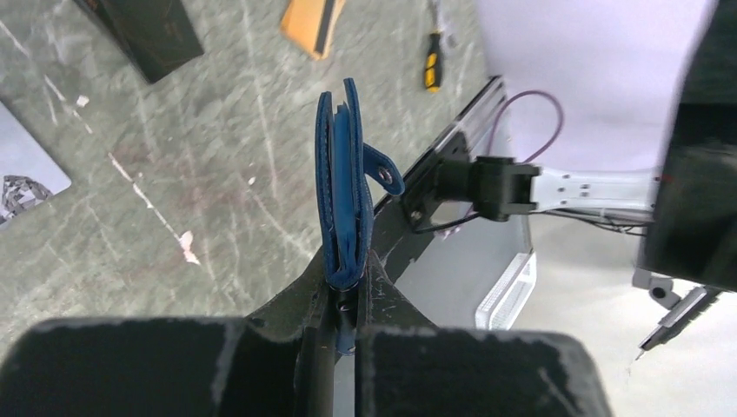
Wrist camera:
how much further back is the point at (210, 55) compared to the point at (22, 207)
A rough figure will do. ~8 centimeters
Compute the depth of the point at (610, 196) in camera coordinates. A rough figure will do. ~49 centimeters
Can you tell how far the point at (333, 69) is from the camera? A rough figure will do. ~42 centimeters
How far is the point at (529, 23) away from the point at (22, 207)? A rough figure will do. ~72 centimeters
